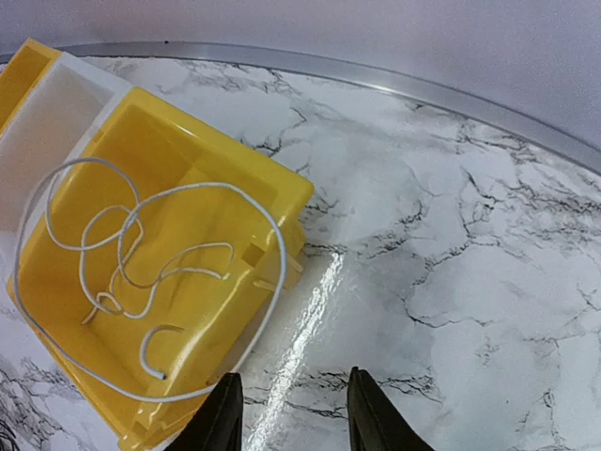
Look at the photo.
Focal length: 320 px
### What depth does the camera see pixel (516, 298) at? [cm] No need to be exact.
It's roughly 16cm from the lens.

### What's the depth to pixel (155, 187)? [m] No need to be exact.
About 0.20m.

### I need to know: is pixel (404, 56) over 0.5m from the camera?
No.

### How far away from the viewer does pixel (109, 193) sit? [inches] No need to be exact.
7in.

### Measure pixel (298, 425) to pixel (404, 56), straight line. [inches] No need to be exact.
approx 10in

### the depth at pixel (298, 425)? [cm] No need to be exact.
It's 16cm away.

